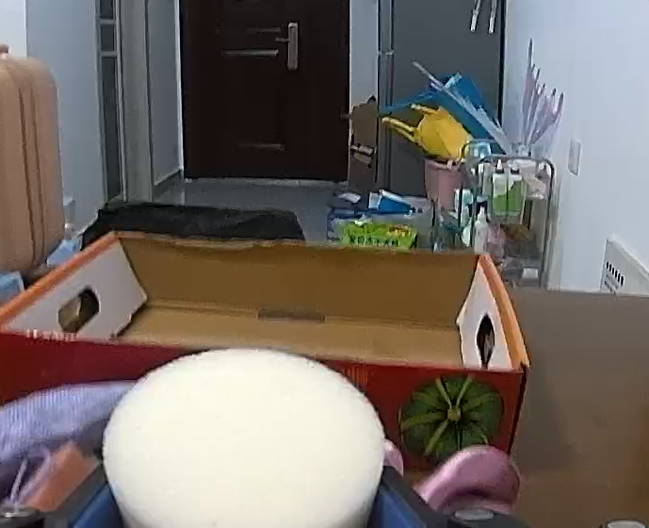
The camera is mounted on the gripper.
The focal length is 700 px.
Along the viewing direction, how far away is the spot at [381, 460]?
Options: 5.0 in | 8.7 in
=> 5.0 in
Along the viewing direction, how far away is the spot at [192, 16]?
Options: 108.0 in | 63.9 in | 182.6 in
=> 182.6 in
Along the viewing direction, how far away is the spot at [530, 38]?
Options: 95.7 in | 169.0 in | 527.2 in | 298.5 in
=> 95.7 in
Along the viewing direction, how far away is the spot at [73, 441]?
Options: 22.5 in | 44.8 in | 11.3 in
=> 11.3 in
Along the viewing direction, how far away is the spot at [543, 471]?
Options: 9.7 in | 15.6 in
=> 15.6 in
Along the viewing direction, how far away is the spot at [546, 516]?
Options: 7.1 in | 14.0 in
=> 14.0 in
